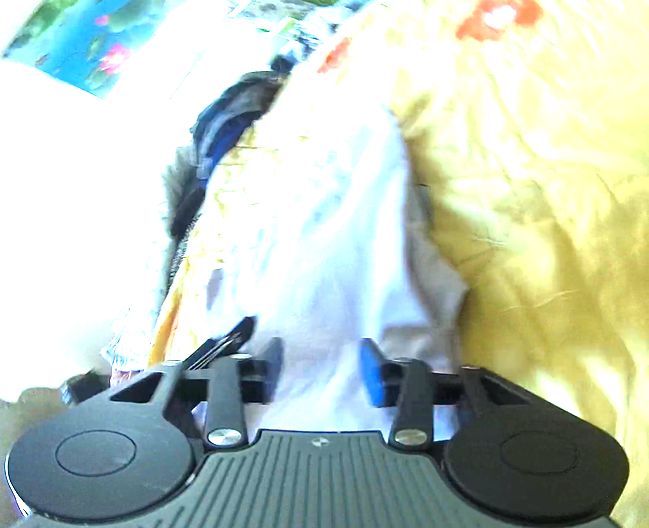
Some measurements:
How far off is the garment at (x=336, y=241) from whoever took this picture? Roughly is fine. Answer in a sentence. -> Seen from the camera, the garment at (x=336, y=241) lies at a depth of 23 centimetres.
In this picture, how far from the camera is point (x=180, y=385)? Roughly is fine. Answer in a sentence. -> The camera is separated from point (x=180, y=385) by 8 centimetres.
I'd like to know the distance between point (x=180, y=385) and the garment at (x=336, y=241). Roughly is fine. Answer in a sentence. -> The real-world distance between point (x=180, y=385) and the garment at (x=336, y=241) is approximately 17 centimetres.
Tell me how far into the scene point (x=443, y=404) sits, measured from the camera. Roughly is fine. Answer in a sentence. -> Measured from the camera, point (x=443, y=404) is 8 centimetres away.
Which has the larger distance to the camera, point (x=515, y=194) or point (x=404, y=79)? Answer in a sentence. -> Comparing how far point (x=515, y=194) and point (x=404, y=79) are from the camera, the farther is point (x=404, y=79).
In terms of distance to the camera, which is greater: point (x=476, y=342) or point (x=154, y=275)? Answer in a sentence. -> Of the two, point (x=476, y=342) and point (x=154, y=275), the farther is point (x=154, y=275).
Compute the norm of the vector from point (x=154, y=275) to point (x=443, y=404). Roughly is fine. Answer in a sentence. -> The direct distance between point (x=154, y=275) and point (x=443, y=404) works out to 99 centimetres.
